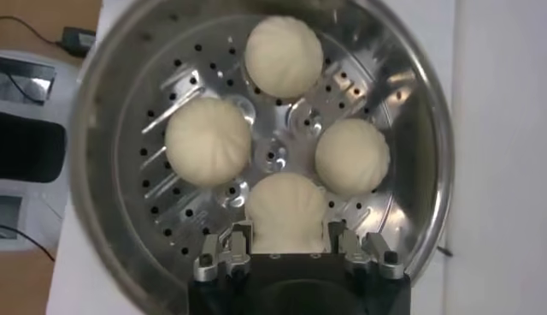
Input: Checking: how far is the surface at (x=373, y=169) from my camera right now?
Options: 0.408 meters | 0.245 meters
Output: 0.245 meters
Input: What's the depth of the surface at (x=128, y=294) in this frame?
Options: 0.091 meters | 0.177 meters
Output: 0.177 meters
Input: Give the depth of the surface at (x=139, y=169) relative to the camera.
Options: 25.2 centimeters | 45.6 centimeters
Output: 25.2 centimeters
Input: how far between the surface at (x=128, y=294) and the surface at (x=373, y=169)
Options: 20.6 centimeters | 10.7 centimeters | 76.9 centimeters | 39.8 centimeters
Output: 20.6 centimeters
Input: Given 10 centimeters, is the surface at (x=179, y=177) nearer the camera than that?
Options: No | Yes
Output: No
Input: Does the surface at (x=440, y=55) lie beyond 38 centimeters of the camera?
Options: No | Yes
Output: Yes
